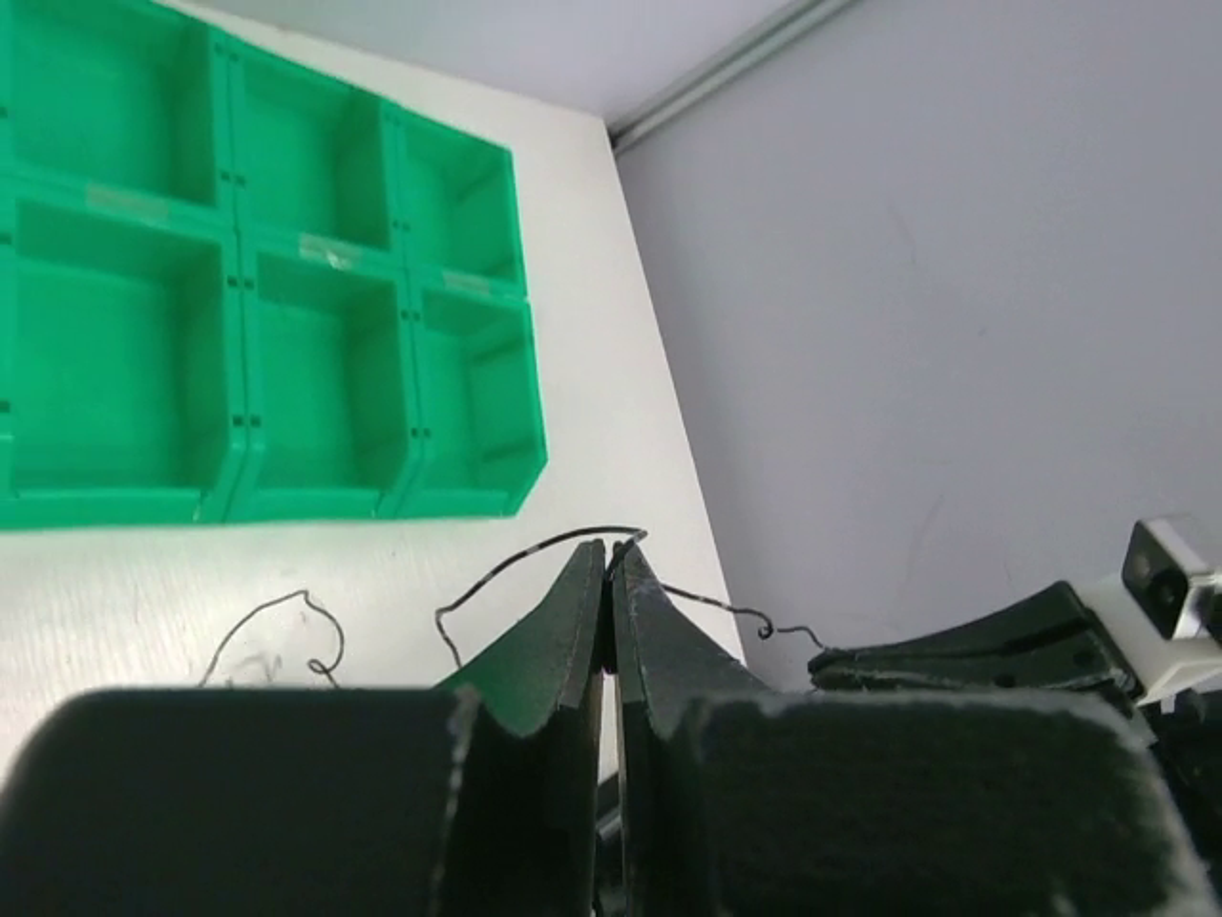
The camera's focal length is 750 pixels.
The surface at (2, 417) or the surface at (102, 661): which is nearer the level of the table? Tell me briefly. Of the surface at (2, 417) and the surface at (102, 661), the surface at (102, 661) is lower.
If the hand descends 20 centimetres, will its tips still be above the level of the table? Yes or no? yes
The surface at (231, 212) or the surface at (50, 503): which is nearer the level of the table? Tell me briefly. Of the surface at (231, 212) and the surface at (50, 503), the surface at (50, 503) is lower.
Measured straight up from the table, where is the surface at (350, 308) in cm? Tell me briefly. Relative to the table, the height of the surface at (350, 308) is 2.8 centimetres.
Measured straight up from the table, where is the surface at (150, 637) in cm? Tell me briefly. Measured up from the table, the surface at (150, 637) is at 0.0 centimetres.
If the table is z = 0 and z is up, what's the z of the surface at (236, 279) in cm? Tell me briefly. The surface at (236, 279) is 7.9 centimetres above the table.
